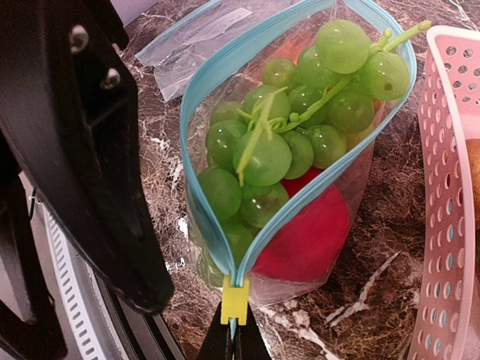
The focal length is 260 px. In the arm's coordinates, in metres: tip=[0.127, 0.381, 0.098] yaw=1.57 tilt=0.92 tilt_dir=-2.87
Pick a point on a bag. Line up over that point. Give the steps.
Bag: pixel (289, 260)
Spot straight below the gripper: (274, 300)
Offset right in the picture ≈ 0.021 m
Offset up in the picture ≈ 0.021 m
Picture right, in the arm's axes = (cos(yaw), sin(yaw)) = (cos(1.57), sin(1.57)) = (0.001, 1.000)
Picture up, in the arm's axes = (-sin(yaw), cos(yaw)) = (-1.000, 0.001)
Move = offset right × picture right + offset up × picture up = 0.021 × (0.001, 1.000) + 0.021 × (-1.000, 0.001) = (-0.021, 0.021) m
New position = tip + move = (0.127, 0.381) + (-0.021, 0.021) = (0.106, 0.402) m
Length of the move = √((-0.021)² + 0.021²) = 0.030 m
Lined up before the move (within 0.02 m)? 0.030 ≥ 0.02, so no
